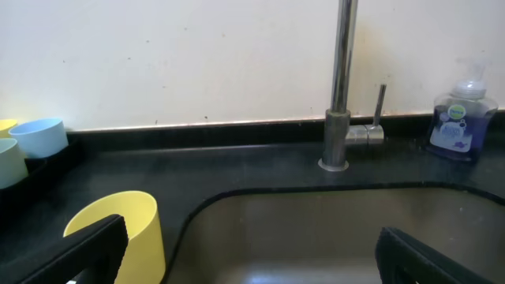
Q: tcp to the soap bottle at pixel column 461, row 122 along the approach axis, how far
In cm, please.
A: Looks like 26.5 centimetres.
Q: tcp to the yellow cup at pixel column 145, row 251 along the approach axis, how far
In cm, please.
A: Looks like 6.5 centimetres.
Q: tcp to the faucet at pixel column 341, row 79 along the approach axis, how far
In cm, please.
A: Looks like 28.9 centimetres.
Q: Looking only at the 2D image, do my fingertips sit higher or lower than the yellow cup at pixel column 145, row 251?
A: The fingertips are higher in the 2D image.
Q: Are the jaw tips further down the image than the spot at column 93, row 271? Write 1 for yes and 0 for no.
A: 0.
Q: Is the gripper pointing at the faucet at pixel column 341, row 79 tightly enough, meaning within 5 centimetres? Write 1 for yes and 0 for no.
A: 0
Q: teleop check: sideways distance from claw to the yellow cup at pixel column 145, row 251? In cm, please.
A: I'd say 10.1 centimetres left.
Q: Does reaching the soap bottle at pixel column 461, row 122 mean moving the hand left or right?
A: Right, as far as I can tell.
